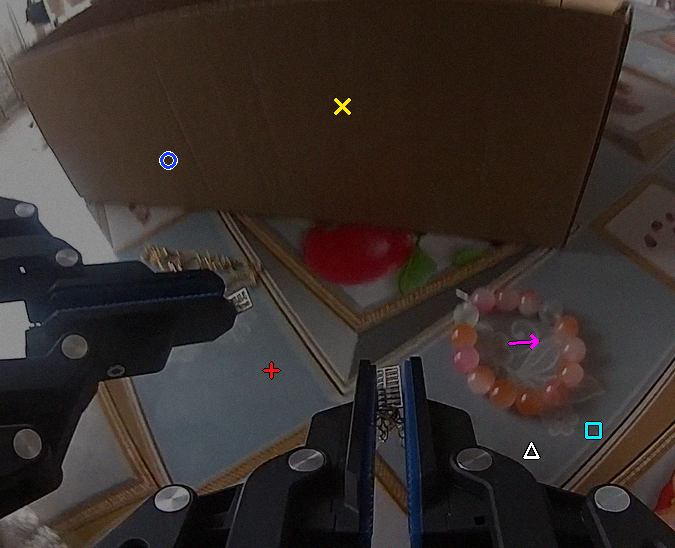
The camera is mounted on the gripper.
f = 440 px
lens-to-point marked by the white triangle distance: 0.130 m
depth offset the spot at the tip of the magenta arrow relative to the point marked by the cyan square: 0.027 m
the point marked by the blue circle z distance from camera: 0.205 m
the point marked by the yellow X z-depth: 0.152 m
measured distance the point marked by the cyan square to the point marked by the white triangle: 0.024 m
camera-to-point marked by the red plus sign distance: 0.167 m
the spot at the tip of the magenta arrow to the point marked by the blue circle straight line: 0.188 m
